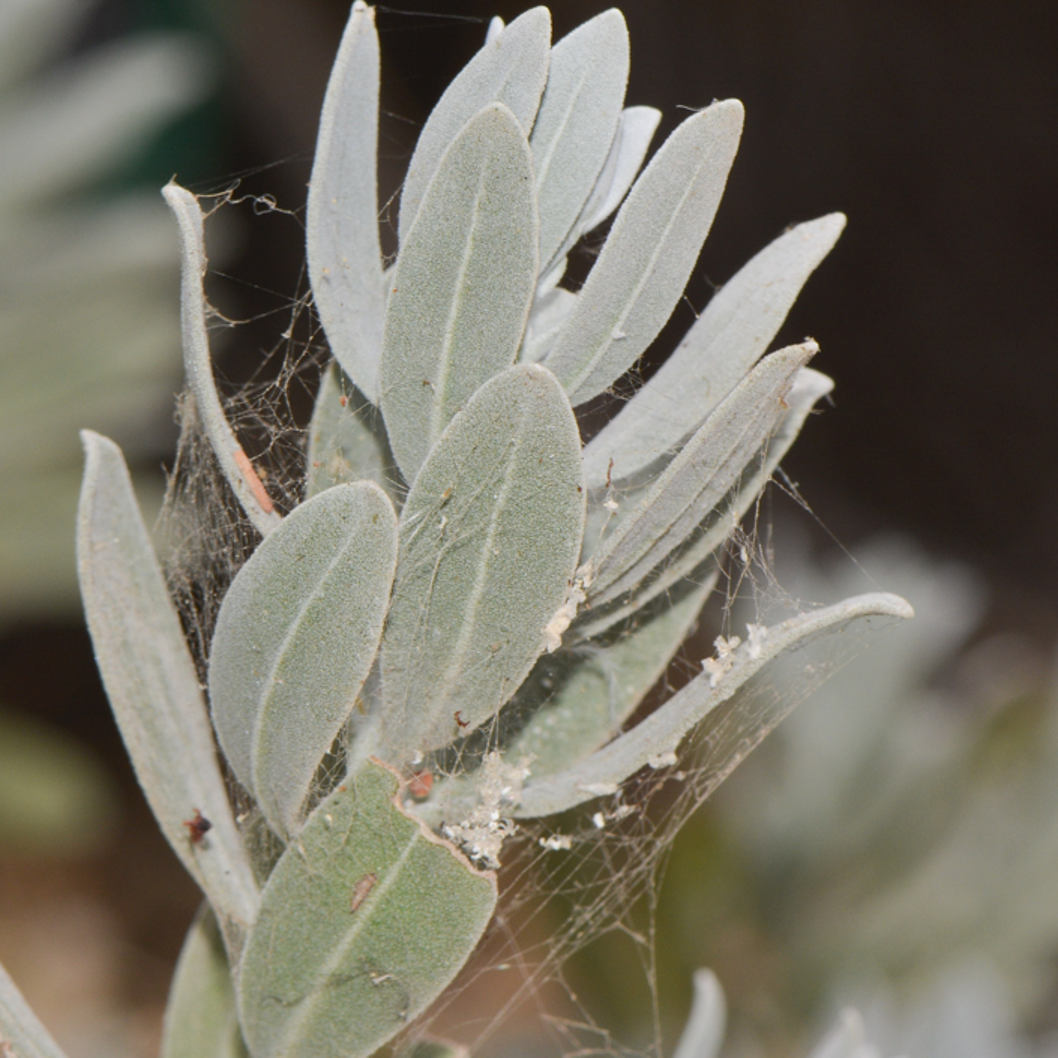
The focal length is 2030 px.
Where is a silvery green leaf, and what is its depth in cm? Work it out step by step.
Pixel: (153, 683)
Endpoints: (81, 435), (230, 922)
Apparent size = sqrt((230 - 81)^2 + (922 - 435)^2) = 509 px
Real size: about 3.4 cm
Distance from the camera = focal length * real size / apparent size = 2030 * 3.4 / 509 = 13.6 cm
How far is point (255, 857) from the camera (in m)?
0.138
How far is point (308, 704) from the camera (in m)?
0.122
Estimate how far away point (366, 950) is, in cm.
12.5
